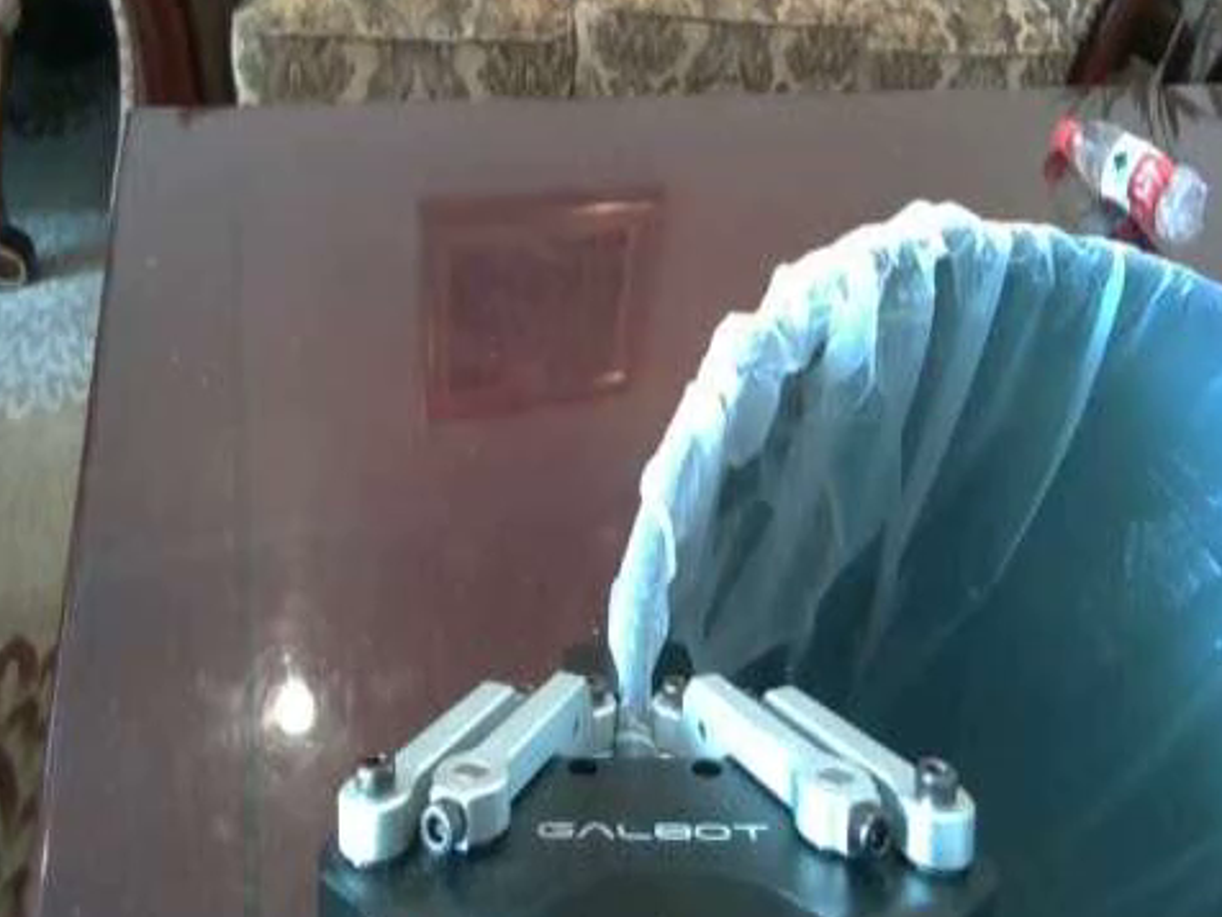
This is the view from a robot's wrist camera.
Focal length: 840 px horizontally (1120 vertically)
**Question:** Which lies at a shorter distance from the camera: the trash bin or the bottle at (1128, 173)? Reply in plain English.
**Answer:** The trash bin, by the look of it.

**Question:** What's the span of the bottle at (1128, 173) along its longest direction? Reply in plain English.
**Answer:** Probably 19.7cm.

